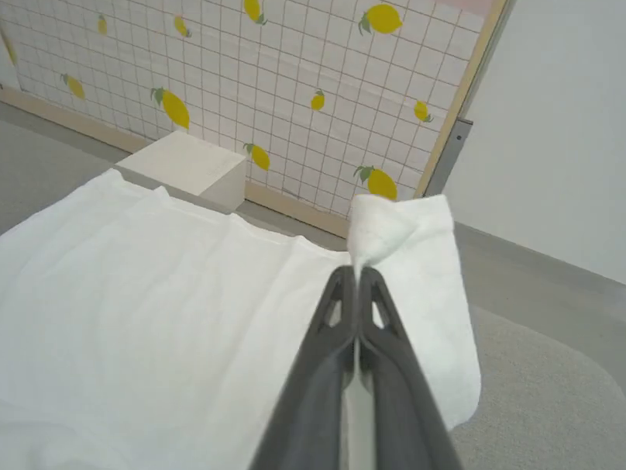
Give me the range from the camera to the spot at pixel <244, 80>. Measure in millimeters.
936 mm
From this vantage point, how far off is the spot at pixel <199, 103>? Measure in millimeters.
1023 mm
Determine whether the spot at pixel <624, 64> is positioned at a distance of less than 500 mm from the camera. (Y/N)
N
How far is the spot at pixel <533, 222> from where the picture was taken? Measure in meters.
1.029 m
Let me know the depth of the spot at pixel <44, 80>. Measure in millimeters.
1187 mm
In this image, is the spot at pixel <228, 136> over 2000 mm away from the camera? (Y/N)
N
